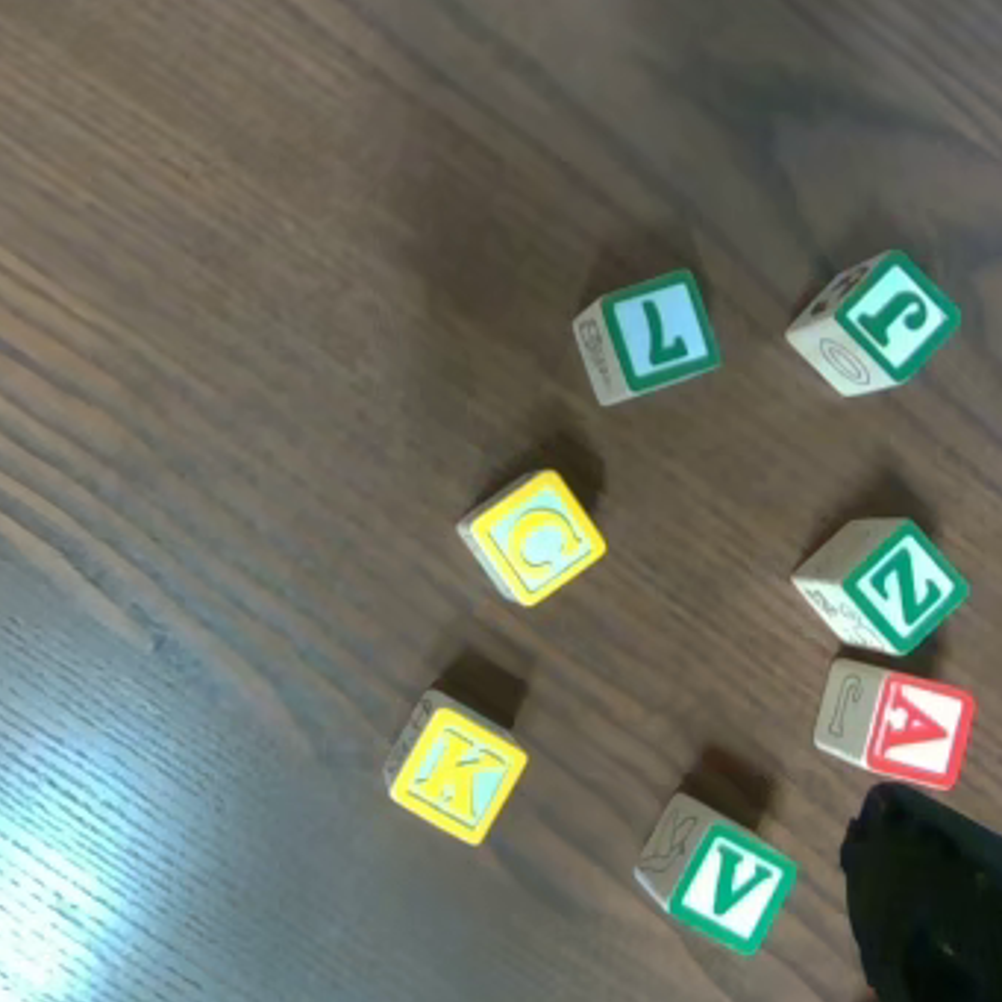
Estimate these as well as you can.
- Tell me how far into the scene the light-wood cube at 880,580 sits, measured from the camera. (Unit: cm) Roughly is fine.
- It's about 28 centimetres away.
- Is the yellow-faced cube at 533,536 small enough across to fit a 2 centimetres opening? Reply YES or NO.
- NO
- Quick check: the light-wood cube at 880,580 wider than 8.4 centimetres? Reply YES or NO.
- NO
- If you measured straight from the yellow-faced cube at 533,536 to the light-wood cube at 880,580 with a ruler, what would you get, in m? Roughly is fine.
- 0.11 metres or so.
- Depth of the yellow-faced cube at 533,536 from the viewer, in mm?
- The yellow-faced cube at 533,536 sits about 275 millimetres away.
